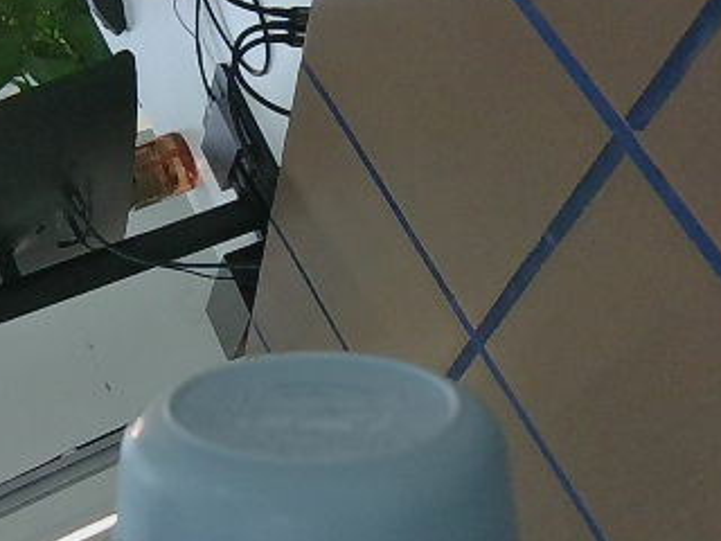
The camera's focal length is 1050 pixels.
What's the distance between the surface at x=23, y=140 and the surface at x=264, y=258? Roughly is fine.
Around 10 inches
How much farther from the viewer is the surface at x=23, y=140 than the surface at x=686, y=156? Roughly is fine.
Around 20 inches
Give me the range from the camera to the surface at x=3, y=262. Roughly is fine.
Around 43 inches
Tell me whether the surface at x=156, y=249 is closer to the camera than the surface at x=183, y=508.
No
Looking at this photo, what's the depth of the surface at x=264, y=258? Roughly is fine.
Around 40 inches
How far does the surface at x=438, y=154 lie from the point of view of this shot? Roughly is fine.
Around 24 inches
